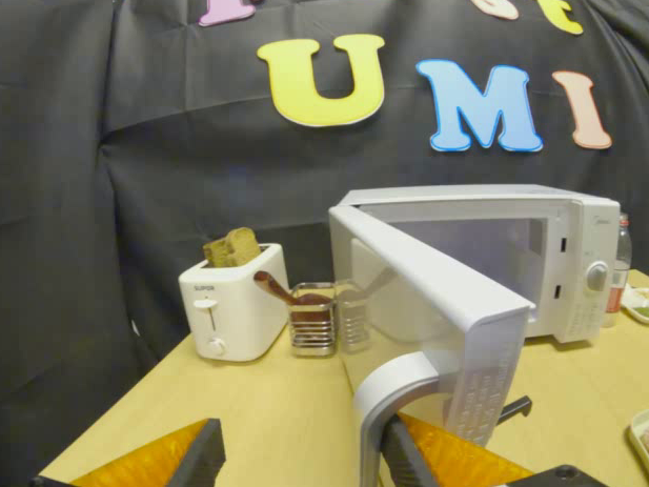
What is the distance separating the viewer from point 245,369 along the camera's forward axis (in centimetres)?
50.6

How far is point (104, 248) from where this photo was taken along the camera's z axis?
772mm

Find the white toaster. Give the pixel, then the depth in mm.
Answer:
(234, 313), 502 mm

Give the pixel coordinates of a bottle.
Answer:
(620, 271)

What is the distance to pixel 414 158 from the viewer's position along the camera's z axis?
33.84 inches

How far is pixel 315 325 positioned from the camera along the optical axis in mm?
542

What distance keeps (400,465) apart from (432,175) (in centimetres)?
86.8

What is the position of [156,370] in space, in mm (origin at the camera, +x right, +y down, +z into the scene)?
(-292, 249, 491)

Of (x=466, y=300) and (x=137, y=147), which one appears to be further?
(x=137, y=147)

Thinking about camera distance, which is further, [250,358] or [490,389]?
[250,358]

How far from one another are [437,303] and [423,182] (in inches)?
31.65

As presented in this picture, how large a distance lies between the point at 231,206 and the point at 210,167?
0.440 feet

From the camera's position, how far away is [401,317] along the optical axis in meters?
0.172

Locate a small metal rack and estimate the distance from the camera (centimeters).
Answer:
(315, 319), 54.0 centimeters

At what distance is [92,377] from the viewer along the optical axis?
681mm

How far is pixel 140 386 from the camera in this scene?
0.441m

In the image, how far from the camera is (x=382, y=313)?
21.0 centimetres

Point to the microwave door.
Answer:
[439, 292]

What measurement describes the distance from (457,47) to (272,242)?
34.72 inches

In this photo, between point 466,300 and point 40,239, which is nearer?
point 466,300

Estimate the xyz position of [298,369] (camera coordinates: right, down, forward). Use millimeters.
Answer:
(-40, 231, 505)
